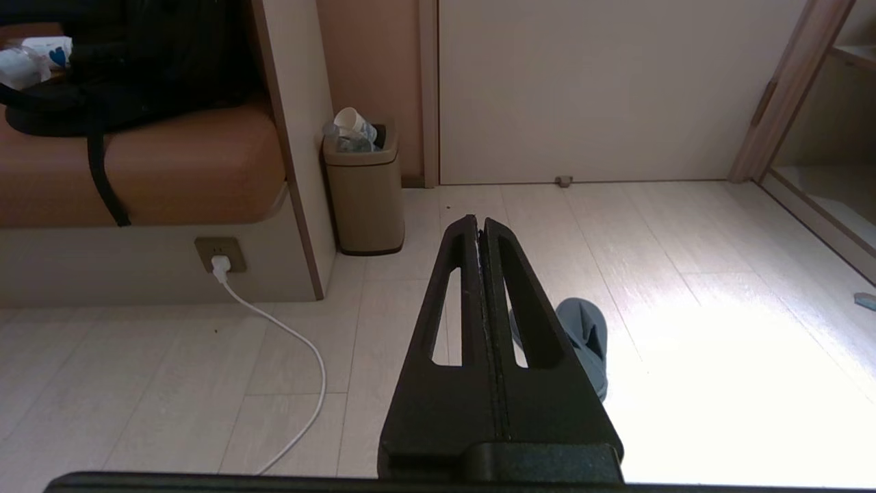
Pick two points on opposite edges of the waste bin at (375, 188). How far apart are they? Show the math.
Actual size ≈ 16.5 cm
Endpoints: (331, 195), (400, 185)
Size in pixels = sqrt((400 - 331)^2 + (195 - 185)^2) = 70 px
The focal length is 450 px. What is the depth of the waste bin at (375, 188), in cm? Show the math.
Depth = focal length * actual size / size in pixels = 450 * 16.5 / 70 = 106.1 cm
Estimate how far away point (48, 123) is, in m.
0.708
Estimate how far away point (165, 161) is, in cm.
68.5
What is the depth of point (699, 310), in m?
1.009
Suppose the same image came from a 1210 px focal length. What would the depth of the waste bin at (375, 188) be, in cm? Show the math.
Depth = focal length * actual size / size in pixels = 1210 * 16.5 / 70 = 285.2 cm
